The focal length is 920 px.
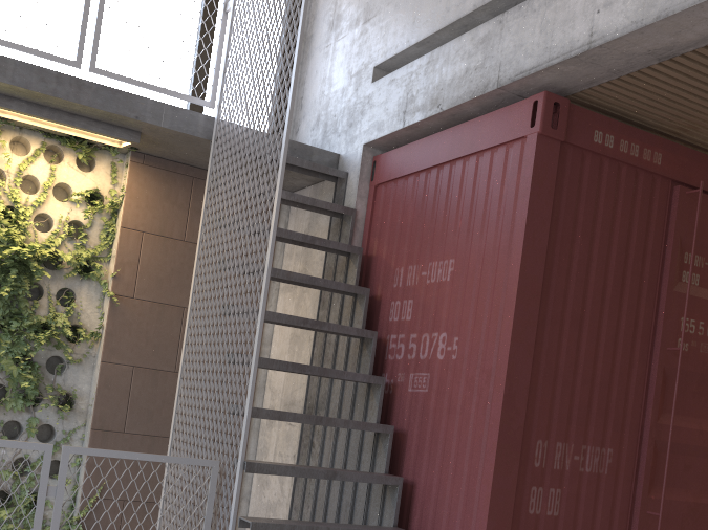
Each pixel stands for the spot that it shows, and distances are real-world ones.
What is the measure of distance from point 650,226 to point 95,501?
171 inches

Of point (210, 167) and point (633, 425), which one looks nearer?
point (633, 425)

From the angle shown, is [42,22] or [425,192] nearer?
[425,192]

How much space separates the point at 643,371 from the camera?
17.2 ft

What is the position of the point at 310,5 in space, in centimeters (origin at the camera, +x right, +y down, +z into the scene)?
(-35, -214, 807)

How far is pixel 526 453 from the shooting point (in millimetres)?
4811

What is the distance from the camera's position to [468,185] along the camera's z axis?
5505 mm

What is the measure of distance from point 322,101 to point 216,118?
131 cm

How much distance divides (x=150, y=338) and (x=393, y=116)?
247 cm

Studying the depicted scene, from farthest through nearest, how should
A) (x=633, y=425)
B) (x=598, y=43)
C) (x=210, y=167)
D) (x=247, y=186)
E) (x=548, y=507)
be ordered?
1. (x=210, y=167)
2. (x=247, y=186)
3. (x=633, y=425)
4. (x=548, y=507)
5. (x=598, y=43)

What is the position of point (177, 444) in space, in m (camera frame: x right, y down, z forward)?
(-1.14, 1.16, 5.91)

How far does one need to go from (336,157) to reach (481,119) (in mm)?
1702

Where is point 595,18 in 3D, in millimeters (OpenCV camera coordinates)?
(1163, -1177, 4564)

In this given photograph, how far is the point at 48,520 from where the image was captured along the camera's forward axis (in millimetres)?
6724

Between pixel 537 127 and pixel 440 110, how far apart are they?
922 millimetres

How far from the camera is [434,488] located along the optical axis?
203 inches

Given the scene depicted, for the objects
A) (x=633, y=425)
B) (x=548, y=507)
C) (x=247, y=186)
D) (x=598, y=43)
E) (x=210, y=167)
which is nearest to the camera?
(x=598, y=43)

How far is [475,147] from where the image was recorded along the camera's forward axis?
18.0 ft

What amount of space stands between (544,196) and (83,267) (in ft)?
12.1

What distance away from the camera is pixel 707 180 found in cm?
553

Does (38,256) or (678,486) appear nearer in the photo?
(678,486)

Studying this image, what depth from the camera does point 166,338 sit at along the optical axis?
7.06 m

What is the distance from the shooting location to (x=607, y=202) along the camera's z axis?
519 centimetres
